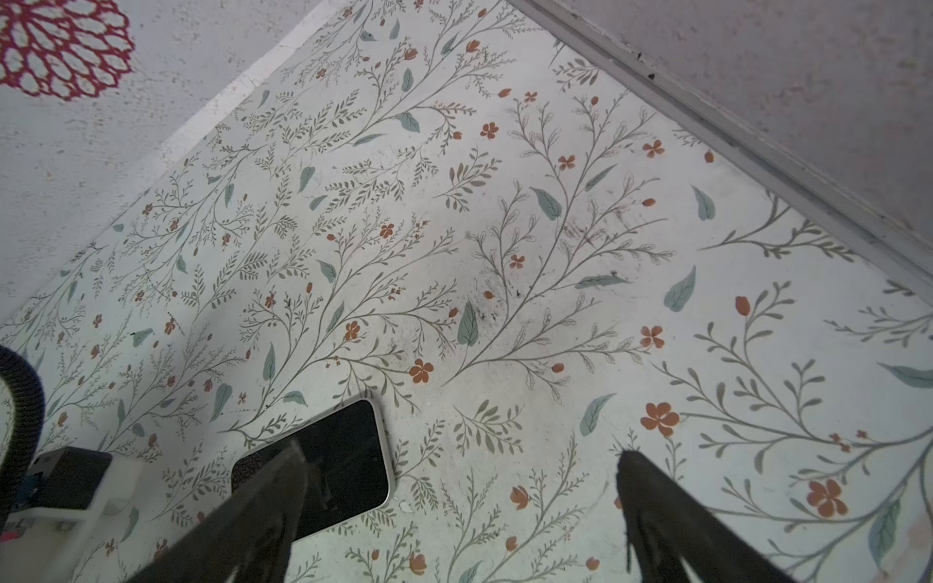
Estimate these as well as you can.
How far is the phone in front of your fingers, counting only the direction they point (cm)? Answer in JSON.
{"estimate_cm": 11.3}
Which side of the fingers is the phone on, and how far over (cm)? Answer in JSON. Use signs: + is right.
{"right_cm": -9.5}
